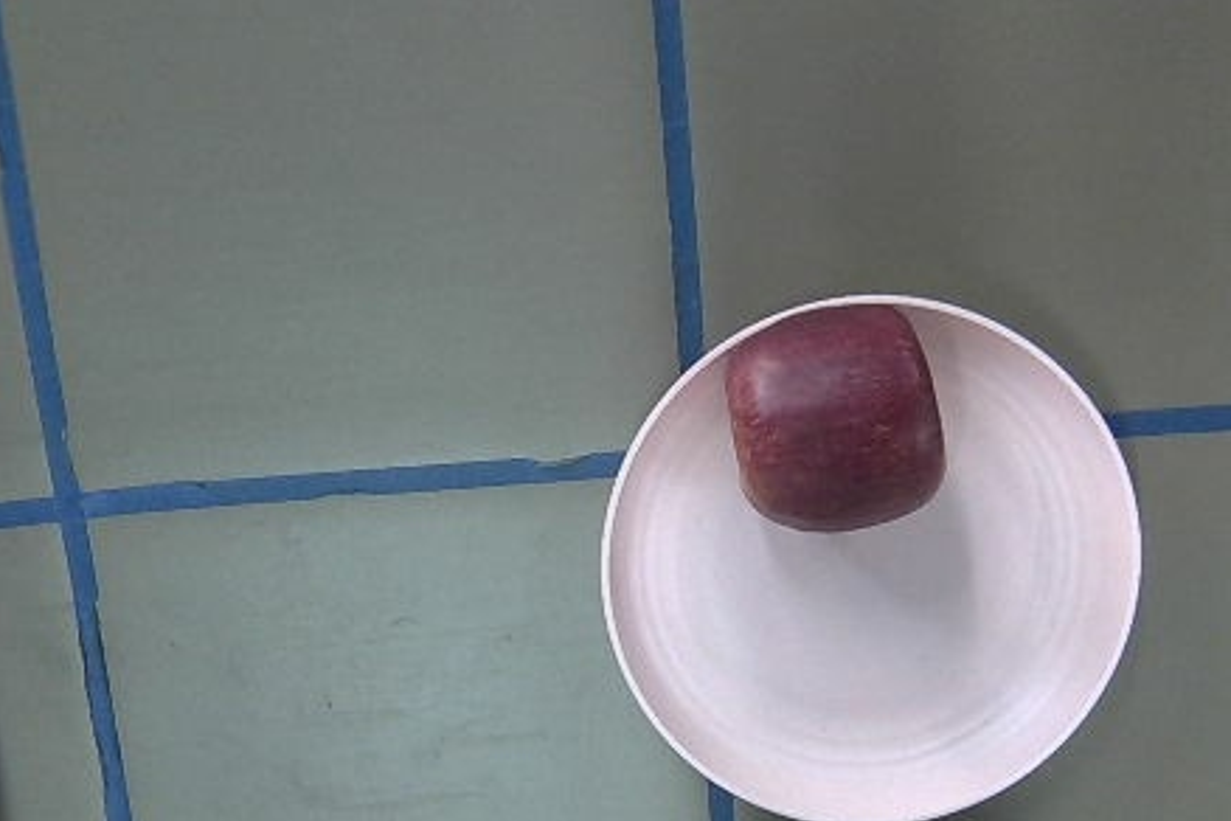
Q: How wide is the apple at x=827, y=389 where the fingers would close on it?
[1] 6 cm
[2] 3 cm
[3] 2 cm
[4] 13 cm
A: [1]
